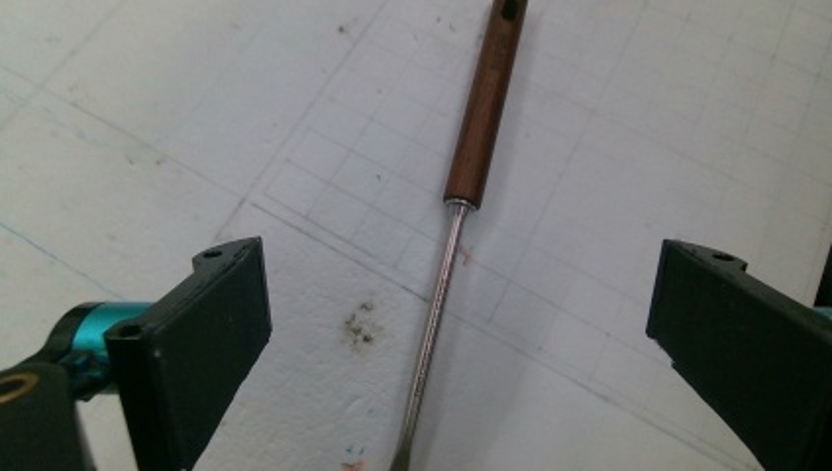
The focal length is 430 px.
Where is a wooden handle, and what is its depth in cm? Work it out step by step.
Location: (493, 75)
Opposite edges: (470, 97), (502, 105)
Size in pixels = sqrt((502 - 470)**2 + (105 - 97)**2) = 33 px
Actual size ~ 1.5 cm
Depth = focal length * actual size / size in pixels = 430 * 1.5 / 33 = 19.5 cm
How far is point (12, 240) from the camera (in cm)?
19.1
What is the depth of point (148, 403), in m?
0.061
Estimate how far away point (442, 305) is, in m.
0.181
